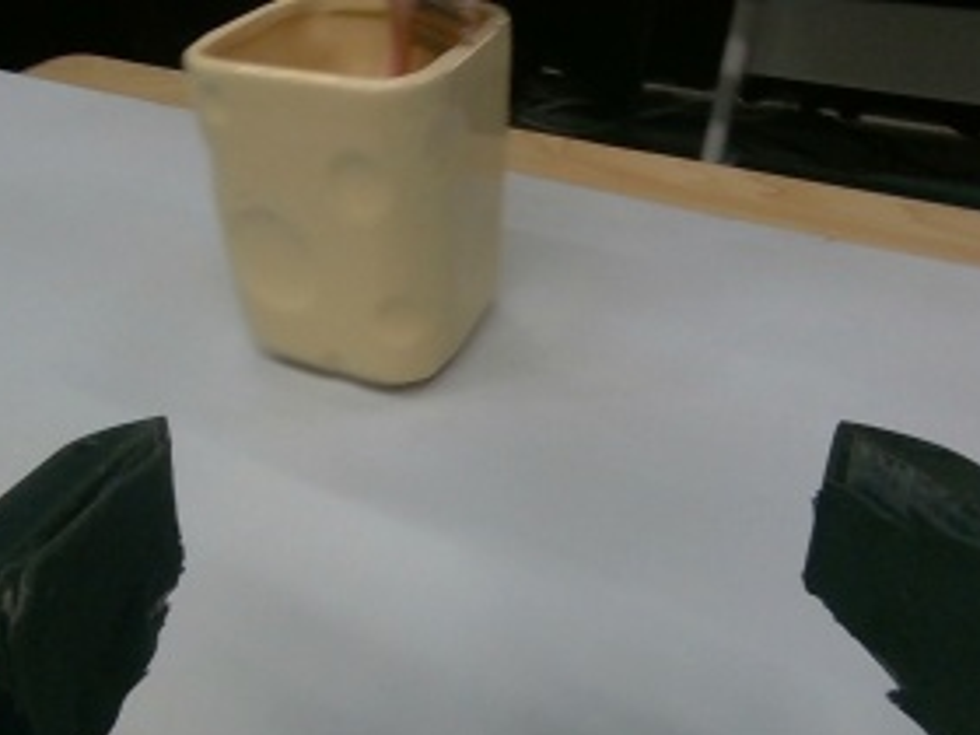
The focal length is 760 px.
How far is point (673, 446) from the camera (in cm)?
25.1
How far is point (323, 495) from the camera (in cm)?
24.2
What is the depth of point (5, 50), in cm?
123.6
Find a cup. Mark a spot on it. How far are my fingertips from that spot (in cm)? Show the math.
Where the fingertips would meet: pixel (475, 463), depth ≈ 11.2 cm
Cup: pixel (355, 187), depth ≈ 21.7 cm
Forward = object depth − fingertip depth = 21.7 − 11.2 = 10.5 cm
Right of the fingertips ≈ -2.6 cm
Down from the fingertips ≈ -7.3 cm
Distance = √(forward² + right² + down²) = √(10.5² + (-2.6)² + (-7.3)²) = 13.0 cm
